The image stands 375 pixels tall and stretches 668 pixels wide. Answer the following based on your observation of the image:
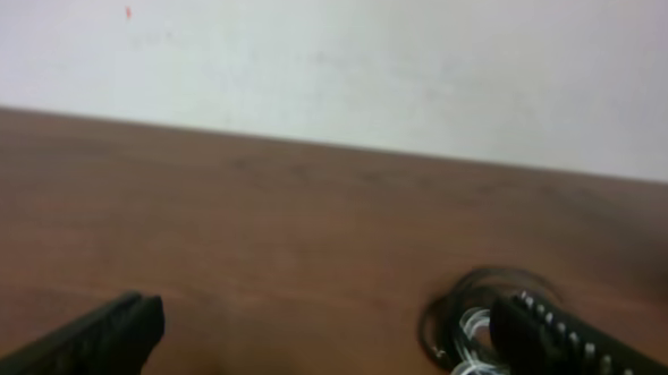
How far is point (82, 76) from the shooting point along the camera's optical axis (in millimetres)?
542

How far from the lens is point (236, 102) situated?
591 millimetres

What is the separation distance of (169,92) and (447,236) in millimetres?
465

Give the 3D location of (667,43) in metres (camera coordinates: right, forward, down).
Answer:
(0.566, 0.624, -0.245)

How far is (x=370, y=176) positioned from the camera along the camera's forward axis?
22.68 inches

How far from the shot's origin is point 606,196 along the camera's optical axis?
0.67 meters

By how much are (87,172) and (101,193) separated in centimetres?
5.0

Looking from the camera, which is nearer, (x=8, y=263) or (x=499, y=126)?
(x=8, y=263)

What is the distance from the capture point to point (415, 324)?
1.142 ft

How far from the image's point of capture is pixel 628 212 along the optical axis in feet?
2.08

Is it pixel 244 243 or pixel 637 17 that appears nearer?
pixel 244 243

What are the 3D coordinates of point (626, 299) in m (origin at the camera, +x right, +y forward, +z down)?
(0.346, 0.437, 0.133)

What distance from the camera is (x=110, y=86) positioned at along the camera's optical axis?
0.56 meters

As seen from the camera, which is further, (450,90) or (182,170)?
(450,90)

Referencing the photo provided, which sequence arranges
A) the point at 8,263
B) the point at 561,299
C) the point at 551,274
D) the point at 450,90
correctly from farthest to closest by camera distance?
1. the point at 450,90
2. the point at 551,274
3. the point at 561,299
4. the point at 8,263

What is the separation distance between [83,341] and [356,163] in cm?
54.2

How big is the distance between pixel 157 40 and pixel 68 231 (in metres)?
0.31

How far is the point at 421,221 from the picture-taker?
49.4 cm

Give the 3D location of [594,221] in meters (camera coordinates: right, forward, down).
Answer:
(0.413, 0.584, 0.054)

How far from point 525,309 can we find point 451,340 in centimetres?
27.0

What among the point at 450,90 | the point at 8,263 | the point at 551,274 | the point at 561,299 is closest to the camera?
the point at 8,263

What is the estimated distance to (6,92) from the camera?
1.775ft

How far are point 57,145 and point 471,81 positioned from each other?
0.63 meters
